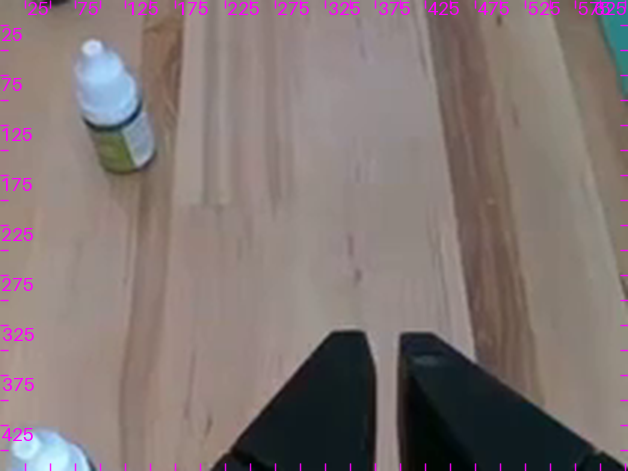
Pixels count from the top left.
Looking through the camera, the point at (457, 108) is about 32 centimetres away.
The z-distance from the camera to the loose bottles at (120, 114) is 29 centimetres.
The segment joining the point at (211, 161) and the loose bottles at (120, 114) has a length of 4 centimetres.
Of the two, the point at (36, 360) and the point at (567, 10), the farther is the point at (567, 10).
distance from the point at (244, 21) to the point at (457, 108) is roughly 9 centimetres
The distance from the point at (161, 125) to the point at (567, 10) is 15 centimetres.
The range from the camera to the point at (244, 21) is 35 centimetres.
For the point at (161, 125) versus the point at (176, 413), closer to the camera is the point at (176, 413).
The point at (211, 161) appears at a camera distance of 31 centimetres.
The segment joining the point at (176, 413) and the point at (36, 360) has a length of 5 centimetres.
